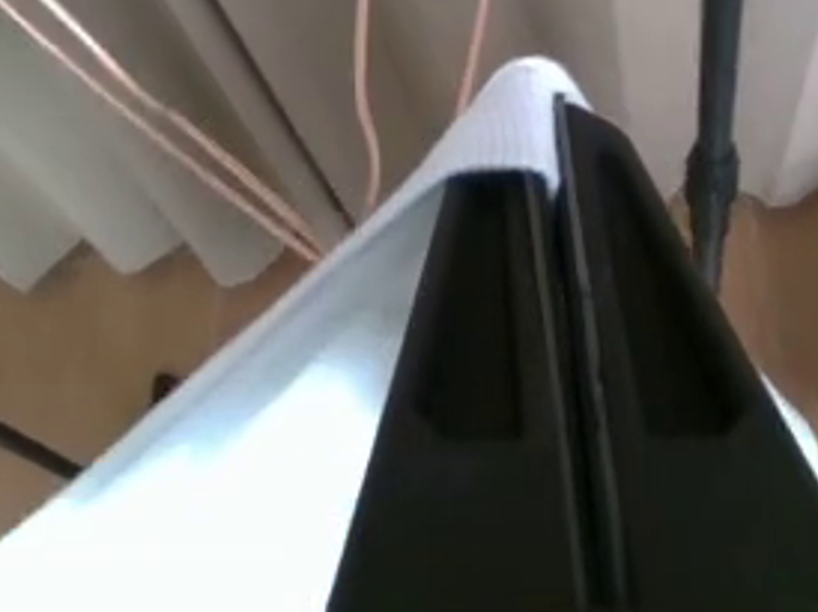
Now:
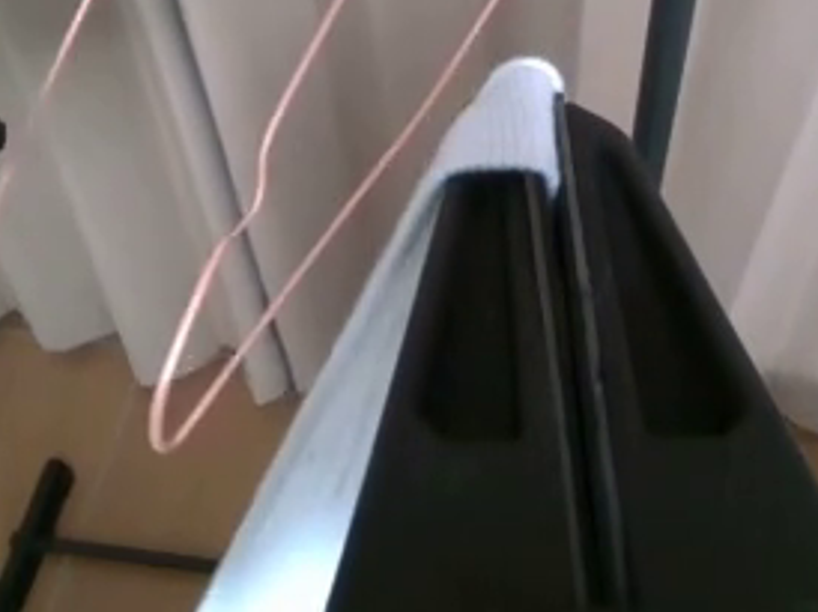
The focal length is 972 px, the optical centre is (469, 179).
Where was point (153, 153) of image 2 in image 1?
[174, 63]
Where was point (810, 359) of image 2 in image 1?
out of view
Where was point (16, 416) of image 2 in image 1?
[113, 342]
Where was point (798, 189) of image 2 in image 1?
out of view
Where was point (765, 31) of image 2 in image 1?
out of view
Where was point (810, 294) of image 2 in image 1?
out of view
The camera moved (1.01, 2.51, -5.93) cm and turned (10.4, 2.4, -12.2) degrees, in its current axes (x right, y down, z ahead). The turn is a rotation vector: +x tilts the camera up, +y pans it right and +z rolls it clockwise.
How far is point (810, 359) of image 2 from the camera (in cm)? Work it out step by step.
Same point in image 1: out of view, so can't triangulate
Depth by eye: about 132.4 cm
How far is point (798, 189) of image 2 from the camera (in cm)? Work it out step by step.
Same point in image 1: out of view, so can't triangulate
Depth by eye: about 106.3 cm
